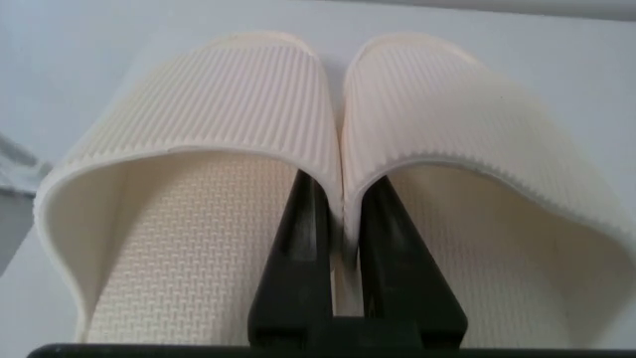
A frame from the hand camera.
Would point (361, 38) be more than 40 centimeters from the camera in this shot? no
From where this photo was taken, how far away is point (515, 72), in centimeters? roughly 22.5 centimeters
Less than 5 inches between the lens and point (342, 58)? no
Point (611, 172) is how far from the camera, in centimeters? roughly 18.5 centimeters
